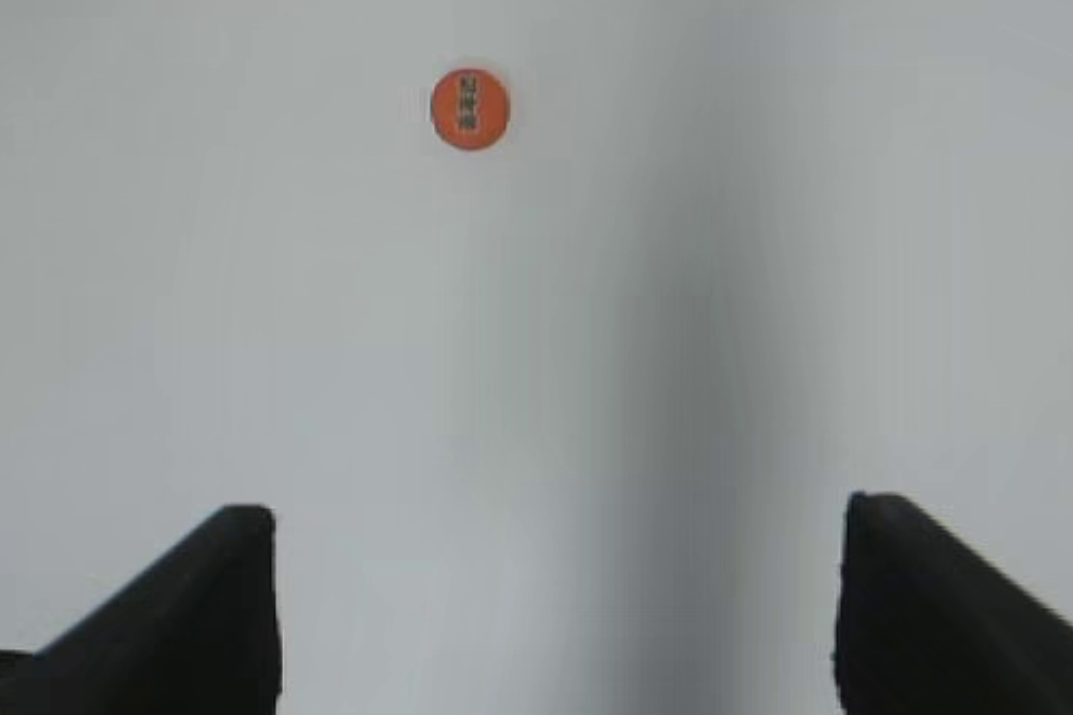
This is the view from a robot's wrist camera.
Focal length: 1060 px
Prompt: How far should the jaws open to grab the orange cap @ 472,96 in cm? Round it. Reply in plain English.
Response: Width-wise, the orange cap @ 472,96 comes in at 3 cm.

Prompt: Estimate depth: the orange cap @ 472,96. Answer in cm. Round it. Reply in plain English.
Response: The z-distance from the camera to the orange cap @ 472,96 is 41 cm.

